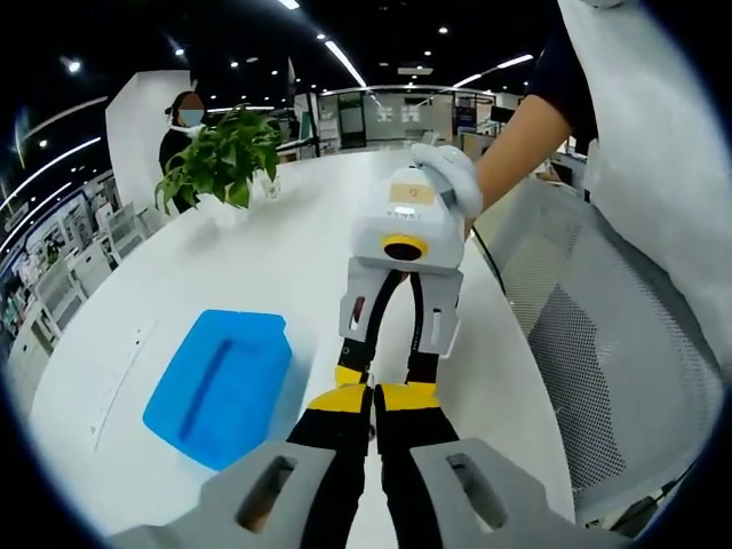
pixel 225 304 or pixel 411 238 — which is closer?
pixel 411 238

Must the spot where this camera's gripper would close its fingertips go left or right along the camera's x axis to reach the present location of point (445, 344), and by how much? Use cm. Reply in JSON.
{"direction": "right", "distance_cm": 5.0}

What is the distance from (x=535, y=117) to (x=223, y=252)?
62.6cm

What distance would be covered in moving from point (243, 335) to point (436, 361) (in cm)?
22.4

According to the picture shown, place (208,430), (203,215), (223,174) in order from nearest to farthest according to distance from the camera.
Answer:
(208,430) → (223,174) → (203,215)

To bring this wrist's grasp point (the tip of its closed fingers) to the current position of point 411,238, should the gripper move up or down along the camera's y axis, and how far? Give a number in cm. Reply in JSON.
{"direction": "up", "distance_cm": 7.9}

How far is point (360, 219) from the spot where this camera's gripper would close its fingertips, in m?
0.09

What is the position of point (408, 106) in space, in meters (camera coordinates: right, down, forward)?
(0.879, -3.893, 4.542)

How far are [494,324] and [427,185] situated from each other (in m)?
0.21

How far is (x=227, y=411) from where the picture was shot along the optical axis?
0.19m

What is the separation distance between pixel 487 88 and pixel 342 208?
6.28 metres

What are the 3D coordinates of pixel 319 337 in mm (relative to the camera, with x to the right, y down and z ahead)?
(-60, 74, 275)

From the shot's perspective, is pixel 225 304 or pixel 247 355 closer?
pixel 247 355

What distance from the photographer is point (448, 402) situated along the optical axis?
7.65 inches

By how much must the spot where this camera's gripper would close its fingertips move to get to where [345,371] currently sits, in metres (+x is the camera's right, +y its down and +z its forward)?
(-0.022, 0.012, 0.054)

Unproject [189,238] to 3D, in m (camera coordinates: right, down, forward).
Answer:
(-0.584, -0.120, 0.610)

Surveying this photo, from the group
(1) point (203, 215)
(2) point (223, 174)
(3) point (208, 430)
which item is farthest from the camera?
(1) point (203, 215)

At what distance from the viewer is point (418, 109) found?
179.40 inches

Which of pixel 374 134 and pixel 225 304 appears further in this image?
pixel 374 134

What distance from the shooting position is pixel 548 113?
17.1 centimetres

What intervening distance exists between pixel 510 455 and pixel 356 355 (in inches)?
6.51

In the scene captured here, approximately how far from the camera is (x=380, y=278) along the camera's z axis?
184mm

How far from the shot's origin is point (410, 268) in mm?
169

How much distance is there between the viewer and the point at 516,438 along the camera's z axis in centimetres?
14.8

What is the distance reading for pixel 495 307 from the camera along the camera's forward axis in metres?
0.29

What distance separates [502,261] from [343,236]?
0.30m

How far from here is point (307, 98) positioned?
5.135ft
